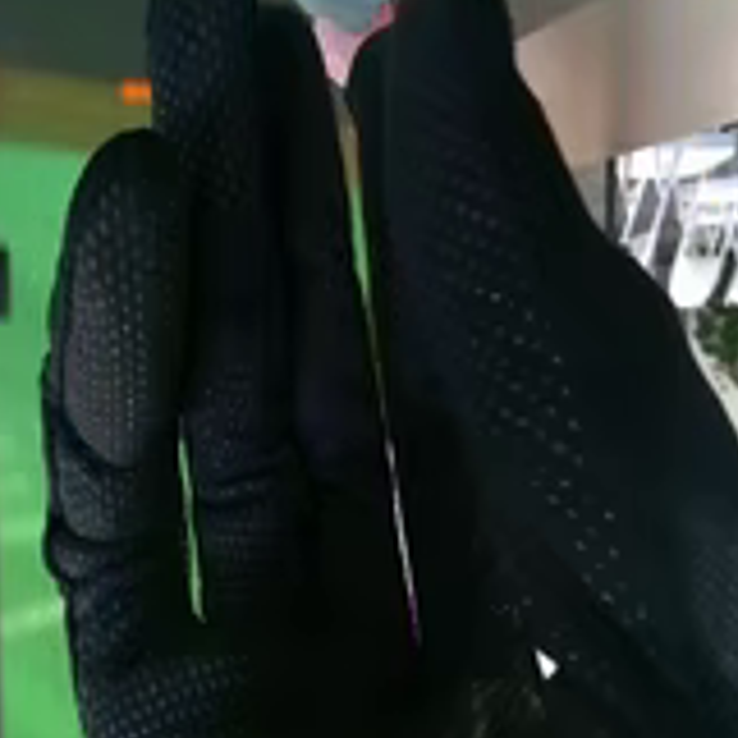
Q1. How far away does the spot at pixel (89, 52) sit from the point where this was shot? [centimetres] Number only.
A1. 24.5

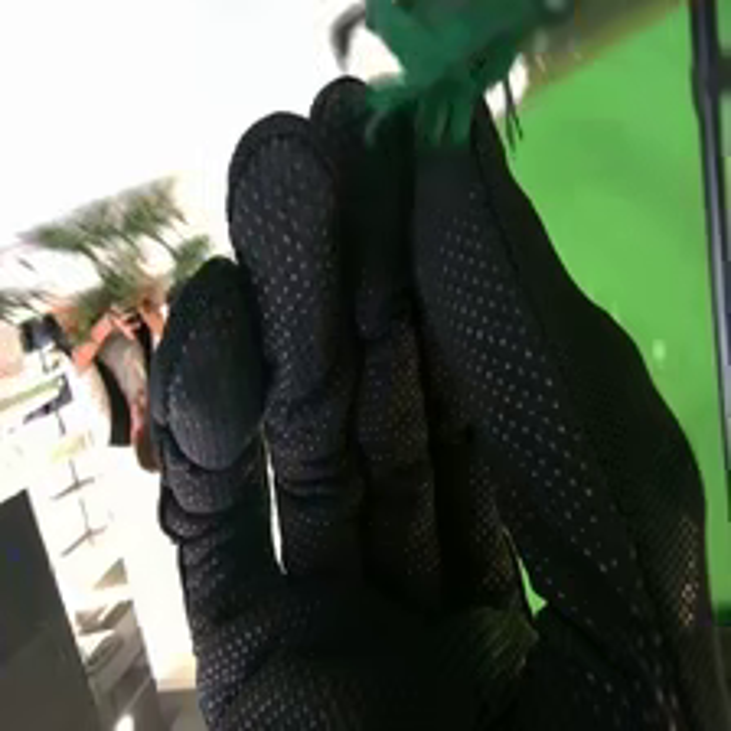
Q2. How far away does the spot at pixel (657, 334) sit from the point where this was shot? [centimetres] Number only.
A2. 113.6

